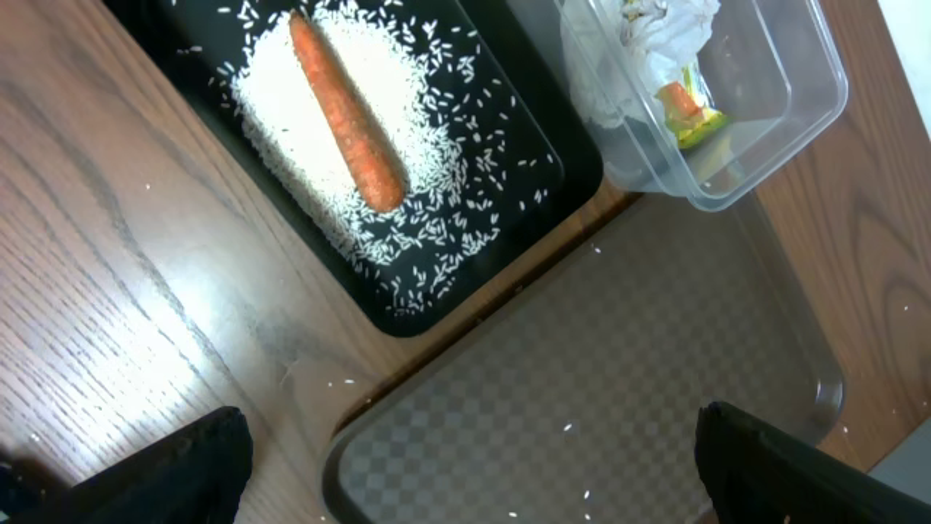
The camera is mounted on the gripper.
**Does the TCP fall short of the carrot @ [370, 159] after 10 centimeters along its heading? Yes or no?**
Yes.

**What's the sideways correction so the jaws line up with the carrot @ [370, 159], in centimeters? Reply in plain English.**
Measured sideways from the fingers, the position of the carrot @ [370, 159] is 6 centimeters to the left.

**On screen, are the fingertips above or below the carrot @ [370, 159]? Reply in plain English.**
The fingertips appear below the carrot @ [370, 159] in the 2D image.

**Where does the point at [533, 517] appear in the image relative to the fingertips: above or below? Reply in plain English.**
The point at [533, 517] appears below the fingertips in the image.

